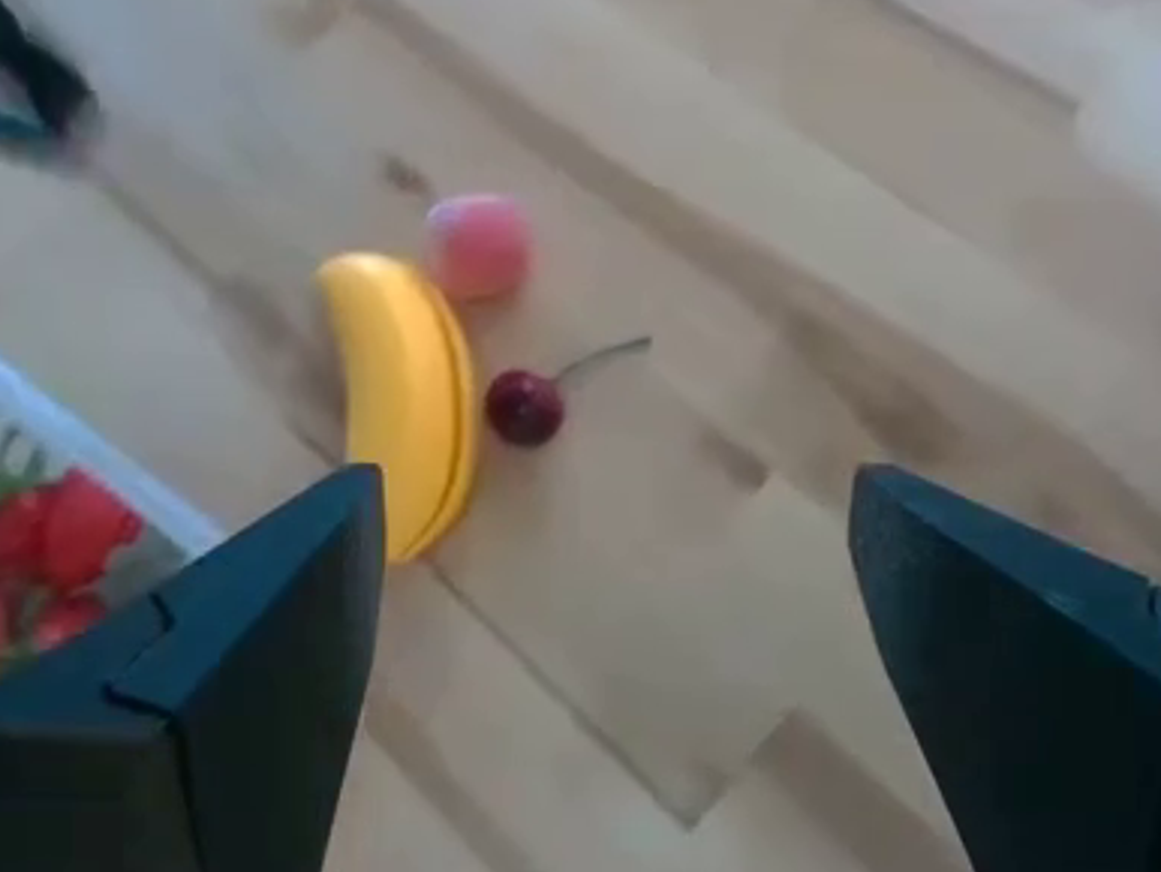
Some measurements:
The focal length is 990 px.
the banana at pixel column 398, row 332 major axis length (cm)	8
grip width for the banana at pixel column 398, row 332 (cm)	4
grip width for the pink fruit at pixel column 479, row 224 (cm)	3
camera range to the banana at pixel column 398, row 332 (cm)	28
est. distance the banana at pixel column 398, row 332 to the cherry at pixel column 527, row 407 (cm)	4
